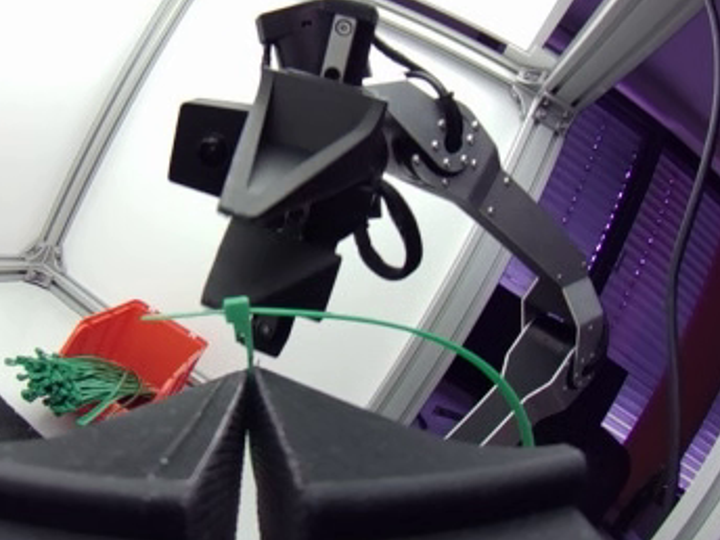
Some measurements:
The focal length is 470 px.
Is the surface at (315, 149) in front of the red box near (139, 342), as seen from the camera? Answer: yes
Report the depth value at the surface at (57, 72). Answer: 63.1 cm
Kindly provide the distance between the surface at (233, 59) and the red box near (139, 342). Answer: 54.0 cm
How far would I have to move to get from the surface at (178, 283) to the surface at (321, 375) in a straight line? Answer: 30.9 cm
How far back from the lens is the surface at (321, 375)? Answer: 81.3 cm
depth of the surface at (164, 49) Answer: 80.5 cm
